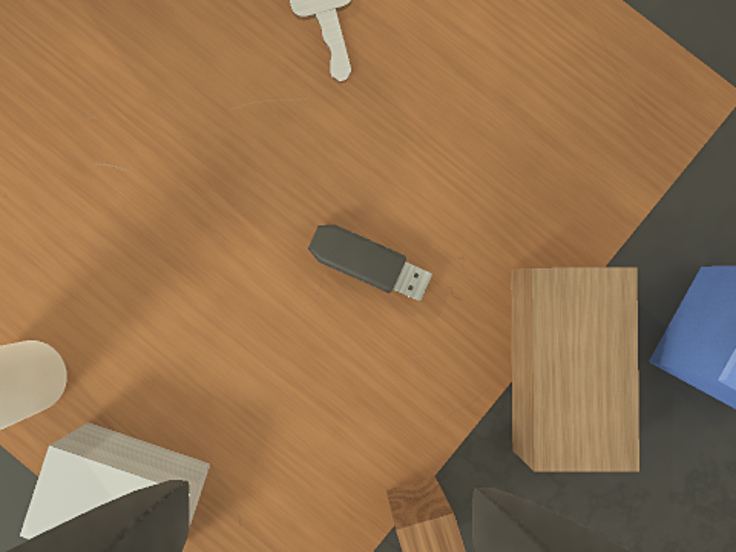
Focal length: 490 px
The plug at (368,261) and the key at (328,31), which one is more close to the robot fingers?

The plug.

Align with the block at (103,476): left or right?

Left.

What's the remaining forward stroke to the block at (103,476)? I need it in metres.

About 0.043 m.

Could you say whether the block at (423,517) or the block at (575,368) is closer to the end effector tips?

The block at (423,517).

Please say whether point (72,302) lies to the right of the robot's hand.

No.

Relative to the claw's center line in the wrist camera, how far up or down is point (72,302)? I need it in metres.

Up 0.051 m.

